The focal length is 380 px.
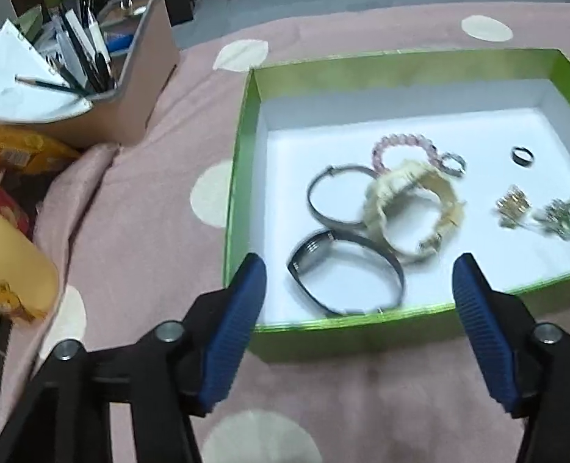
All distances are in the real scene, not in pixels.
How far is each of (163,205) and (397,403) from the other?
0.233 m

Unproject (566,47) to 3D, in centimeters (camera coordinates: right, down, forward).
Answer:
(36.0, -22.9, 34.1)

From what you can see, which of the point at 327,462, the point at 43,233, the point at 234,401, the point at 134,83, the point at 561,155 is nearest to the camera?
the point at 327,462

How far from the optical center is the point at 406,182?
21.9cm

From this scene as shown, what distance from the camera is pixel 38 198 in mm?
335

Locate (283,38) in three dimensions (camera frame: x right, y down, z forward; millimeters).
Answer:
(-9, -233, 416)

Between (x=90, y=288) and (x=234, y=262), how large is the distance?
159mm

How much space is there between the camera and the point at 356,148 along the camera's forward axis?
303 mm

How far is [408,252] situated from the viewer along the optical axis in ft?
0.738

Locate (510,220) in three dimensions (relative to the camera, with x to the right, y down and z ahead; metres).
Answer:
(0.163, -0.003, 0.239)

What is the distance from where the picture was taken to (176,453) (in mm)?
53

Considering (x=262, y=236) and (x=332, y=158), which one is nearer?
(x=262, y=236)

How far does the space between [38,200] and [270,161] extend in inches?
10.02

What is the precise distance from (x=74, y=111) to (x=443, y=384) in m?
0.359

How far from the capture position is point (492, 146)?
0.917ft

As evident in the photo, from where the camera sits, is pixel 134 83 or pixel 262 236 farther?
pixel 134 83

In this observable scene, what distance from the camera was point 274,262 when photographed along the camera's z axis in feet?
0.856

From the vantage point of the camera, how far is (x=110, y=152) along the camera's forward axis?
0.343 meters

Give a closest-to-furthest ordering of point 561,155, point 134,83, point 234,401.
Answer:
point 234,401 < point 561,155 < point 134,83

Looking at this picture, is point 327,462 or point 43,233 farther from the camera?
point 43,233

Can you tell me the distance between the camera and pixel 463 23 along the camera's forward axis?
39.3 centimetres

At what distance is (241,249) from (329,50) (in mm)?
294

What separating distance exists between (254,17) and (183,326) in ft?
5.170
